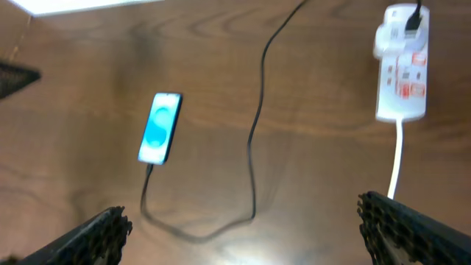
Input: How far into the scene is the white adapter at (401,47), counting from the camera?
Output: about 36.5 cm
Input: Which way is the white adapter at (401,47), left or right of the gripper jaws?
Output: right
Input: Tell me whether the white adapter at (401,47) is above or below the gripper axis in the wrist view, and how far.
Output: up by 3.8 cm
